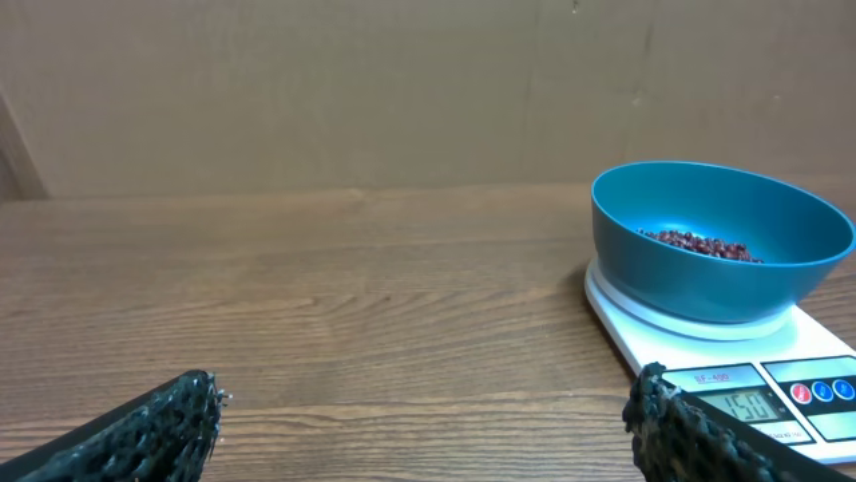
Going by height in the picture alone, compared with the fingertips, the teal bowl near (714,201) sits higher.
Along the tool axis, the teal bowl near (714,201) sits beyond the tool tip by 291 mm.
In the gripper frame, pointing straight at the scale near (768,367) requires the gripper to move down.
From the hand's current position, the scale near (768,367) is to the right.
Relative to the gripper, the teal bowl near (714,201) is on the right.
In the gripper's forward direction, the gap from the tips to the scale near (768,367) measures 152 mm.
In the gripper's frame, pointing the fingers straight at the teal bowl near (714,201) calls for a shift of 254 mm to the right and 64 mm down.
